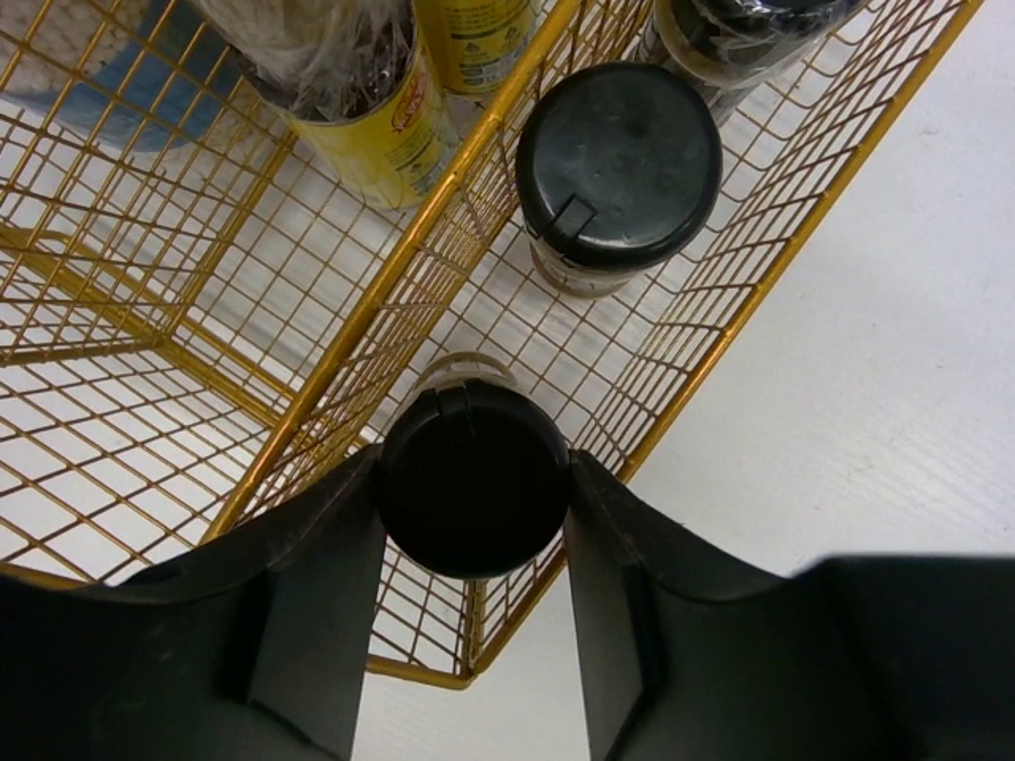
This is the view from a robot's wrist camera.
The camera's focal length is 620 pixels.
Q1. How wide is the black lid near x=473, y=493, so I know how far to open the claw in meters?
A1. 0.041 m

